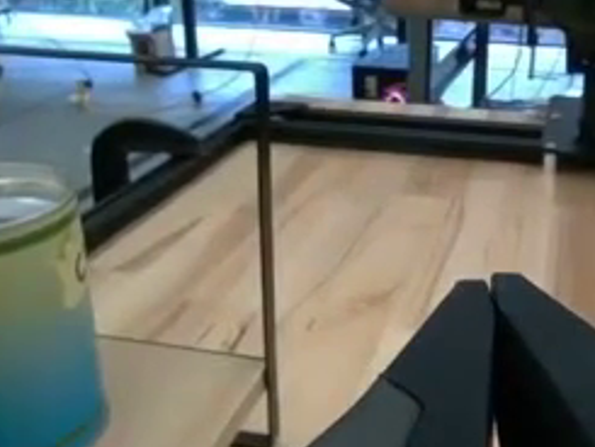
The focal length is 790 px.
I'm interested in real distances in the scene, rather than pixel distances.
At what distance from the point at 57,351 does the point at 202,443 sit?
66mm

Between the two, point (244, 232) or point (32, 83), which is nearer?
point (244, 232)

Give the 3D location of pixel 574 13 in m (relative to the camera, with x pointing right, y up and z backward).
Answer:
(0.195, 0.148, -0.525)

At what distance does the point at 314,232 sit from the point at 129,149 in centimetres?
21.7

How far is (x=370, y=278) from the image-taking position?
1.739 feet

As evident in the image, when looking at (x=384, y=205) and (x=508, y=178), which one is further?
(x=508, y=178)

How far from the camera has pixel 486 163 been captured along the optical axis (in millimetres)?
736

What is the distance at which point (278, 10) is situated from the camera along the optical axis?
4240 millimetres

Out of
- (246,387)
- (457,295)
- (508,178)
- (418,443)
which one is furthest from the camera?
(508,178)

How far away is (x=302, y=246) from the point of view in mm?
584

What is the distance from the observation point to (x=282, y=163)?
0.753 metres

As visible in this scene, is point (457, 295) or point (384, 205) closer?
point (457, 295)

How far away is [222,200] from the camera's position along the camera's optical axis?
2.199 feet

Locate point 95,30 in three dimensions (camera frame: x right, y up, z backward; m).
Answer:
(-1.138, 1.115, -4.659)

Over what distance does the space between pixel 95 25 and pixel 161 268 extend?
4.423m

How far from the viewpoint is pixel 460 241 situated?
1.892 feet

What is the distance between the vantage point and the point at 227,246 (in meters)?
0.584

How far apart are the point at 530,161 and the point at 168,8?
409.7 centimetres

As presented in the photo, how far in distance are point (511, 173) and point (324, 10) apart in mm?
3611

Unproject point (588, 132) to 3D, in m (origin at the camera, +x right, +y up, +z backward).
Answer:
(0.275, 0.085, -0.709)

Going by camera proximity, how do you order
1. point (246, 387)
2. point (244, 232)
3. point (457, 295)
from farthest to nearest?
point (244, 232) → point (246, 387) → point (457, 295)

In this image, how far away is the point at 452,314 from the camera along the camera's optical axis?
0.296 feet

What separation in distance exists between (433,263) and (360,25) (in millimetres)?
3334
